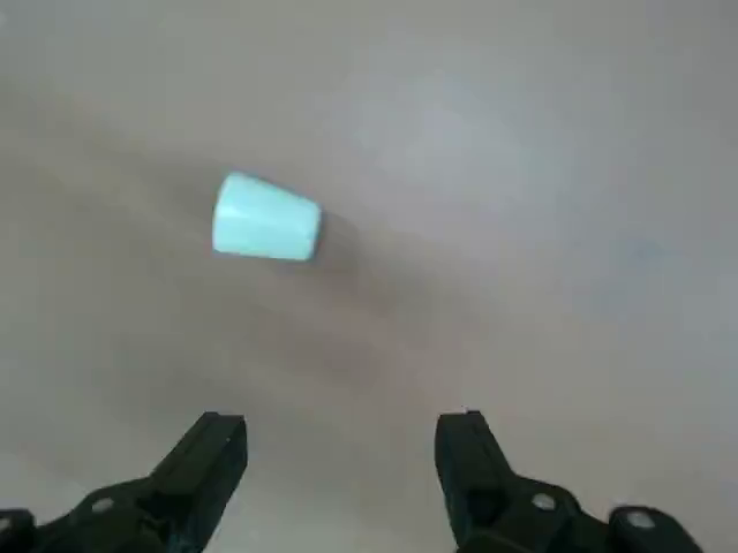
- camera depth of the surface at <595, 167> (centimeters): 42
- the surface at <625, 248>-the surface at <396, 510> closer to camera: surface at <625, 248>
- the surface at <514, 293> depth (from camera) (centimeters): 45
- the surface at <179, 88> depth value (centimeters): 43
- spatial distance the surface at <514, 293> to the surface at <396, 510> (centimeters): 28
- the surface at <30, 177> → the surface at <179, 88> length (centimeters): 19
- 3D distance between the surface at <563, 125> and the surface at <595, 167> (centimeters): 5
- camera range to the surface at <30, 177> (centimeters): 46
